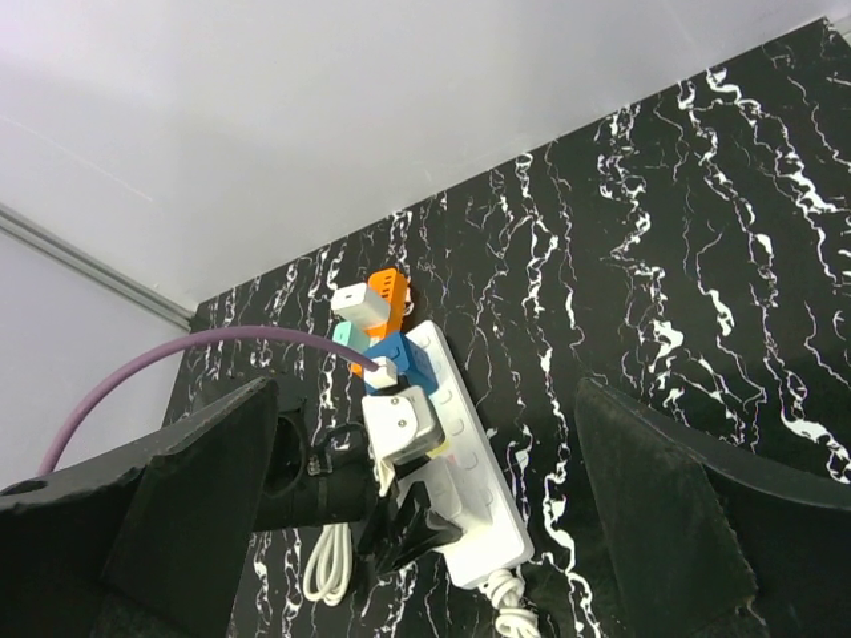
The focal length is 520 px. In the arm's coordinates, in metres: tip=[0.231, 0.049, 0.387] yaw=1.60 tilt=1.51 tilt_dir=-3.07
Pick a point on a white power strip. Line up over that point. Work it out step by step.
White power strip: pixel (466, 484)
Spot straight below the gripper: (684, 585)
Offset right in the image ≈ -0.158 m
Offset up in the image ≈ 0.094 m
Image right, in the arm's axes = (cos(yaw), sin(yaw)) = (cos(1.60), sin(1.60)) = (-0.029, 1.000)
Image up, in the arm's axes = (-sin(yaw), cos(yaw)) = (-1.000, -0.029)
Move = offset right × image right + offset up × image up = -0.158 × (-0.029, 1.000) + 0.094 × (-1.000, -0.029) = (-0.089, -0.161) m
New position = tip + move = (0.231, 0.049) + (-0.089, -0.161) = (0.142, -0.112) m
Distance to move = √((-0.089)² + (-0.161)²) = 0.184 m
Already lined up (within 0.02 m)? 0.184 ≥ 0.02, so no
